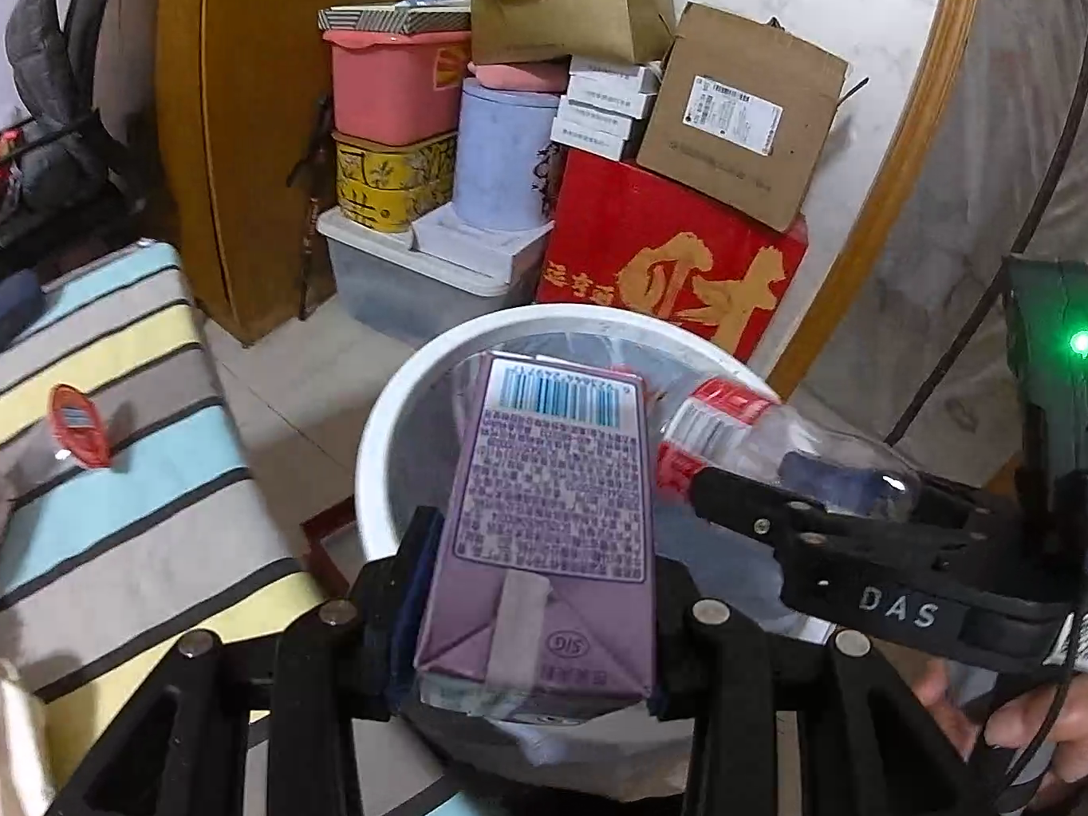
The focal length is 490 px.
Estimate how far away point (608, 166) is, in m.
0.669
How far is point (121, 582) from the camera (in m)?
0.140
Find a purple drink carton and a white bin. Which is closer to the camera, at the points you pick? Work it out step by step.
Purple drink carton: pixel (539, 608), depth: about 7.3 cm
White bin: pixel (407, 294), depth: about 88.7 cm
Comparison: 7.3 < 88.7
Closer: purple drink carton
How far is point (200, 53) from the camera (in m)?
0.479
